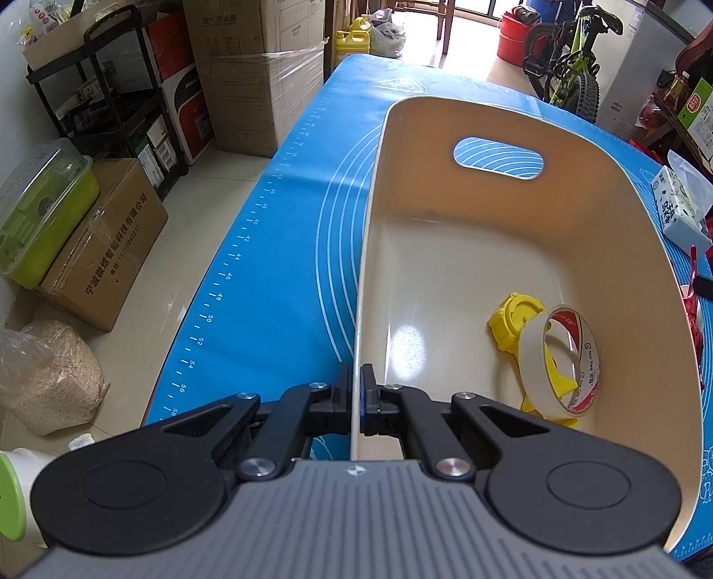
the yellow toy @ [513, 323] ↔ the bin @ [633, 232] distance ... 4.8 in
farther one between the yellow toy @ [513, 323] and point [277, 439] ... the yellow toy @ [513, 323]
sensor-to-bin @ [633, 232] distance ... 7.3 in
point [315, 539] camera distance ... 1.7 in
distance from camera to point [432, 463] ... 2.4 in
